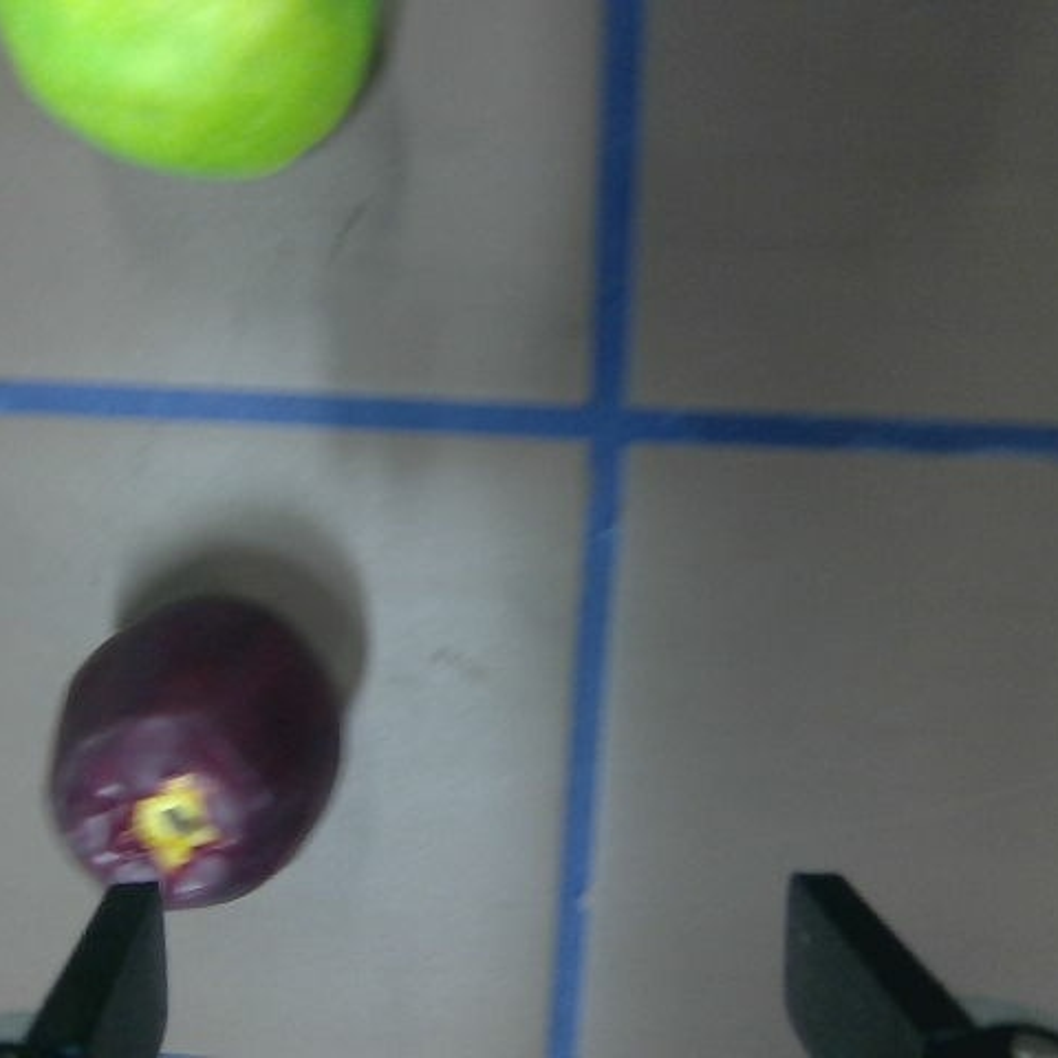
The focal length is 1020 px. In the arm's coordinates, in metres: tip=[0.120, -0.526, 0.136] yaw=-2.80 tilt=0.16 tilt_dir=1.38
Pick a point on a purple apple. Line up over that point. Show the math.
Purple apple: pixel (195, 765)
Spot straight below the gripper: (474, 611)
Error right in the image ≈ -0.066 m
Error up in the image ≈ -0.020 m
Image right, in the arm's axes = (cos(yaw), sin(yaw)) = (cos(-2.80), sin(-2.80)) = (-0.942, -0.335)
Image up, in the arm's axes = (-sin(yaw), cos(yaw)) = (0.335, -0.942)
Move = error right × image right + error up × image up = -0.066 × (-0.942, -0.335) + (-0.020) × (0.335, -0.942) = (0.055, 0.041) m
New position = tip + move = (0.120, -0.526) + (0.055, 0.041) = (0.175, -0.485) m
Length of the move = √(0.055² + 0.041²) = 0.069 m
Already lined up (within 0.02 m)? 0.069 ≥ 0.02, so no
